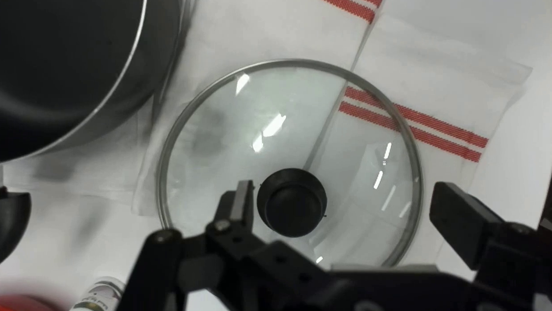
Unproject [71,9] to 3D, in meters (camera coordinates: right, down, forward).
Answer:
(-0.176, -0.126, 0.285)

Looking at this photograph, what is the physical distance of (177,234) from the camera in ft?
0.362

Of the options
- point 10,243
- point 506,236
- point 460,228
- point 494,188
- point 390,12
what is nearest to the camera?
point 506,236

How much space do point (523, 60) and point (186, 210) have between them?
0.344m

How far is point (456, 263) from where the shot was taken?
1.062ft

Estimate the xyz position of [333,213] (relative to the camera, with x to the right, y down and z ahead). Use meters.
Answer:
(0.056, 0.056, 0.317)

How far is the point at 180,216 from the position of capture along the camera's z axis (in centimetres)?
32.1

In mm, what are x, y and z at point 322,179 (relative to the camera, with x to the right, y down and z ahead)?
(45, 23, 312)

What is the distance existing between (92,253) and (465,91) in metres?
0.391

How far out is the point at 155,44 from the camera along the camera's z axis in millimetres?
236

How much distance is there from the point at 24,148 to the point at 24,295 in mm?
182

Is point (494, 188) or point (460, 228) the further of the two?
point (494, 188)

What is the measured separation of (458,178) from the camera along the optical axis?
0.308m

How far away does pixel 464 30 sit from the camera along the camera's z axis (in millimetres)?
290

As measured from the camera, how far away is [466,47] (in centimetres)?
29.0

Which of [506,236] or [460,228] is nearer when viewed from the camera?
[506,236]

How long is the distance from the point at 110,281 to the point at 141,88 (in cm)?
20.8

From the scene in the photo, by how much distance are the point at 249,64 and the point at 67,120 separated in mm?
174

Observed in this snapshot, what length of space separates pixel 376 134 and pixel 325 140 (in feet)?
0.157

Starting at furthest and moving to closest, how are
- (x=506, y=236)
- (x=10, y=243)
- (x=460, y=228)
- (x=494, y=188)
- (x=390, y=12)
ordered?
(x=494, y=188), (x=390, y=12), (x=10, y=243), (x=460, y=228), (x=506, y=236)

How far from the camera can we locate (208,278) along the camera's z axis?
11.4 centimetres

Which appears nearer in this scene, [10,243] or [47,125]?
[10,243]

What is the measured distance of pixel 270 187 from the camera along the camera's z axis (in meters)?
0.262
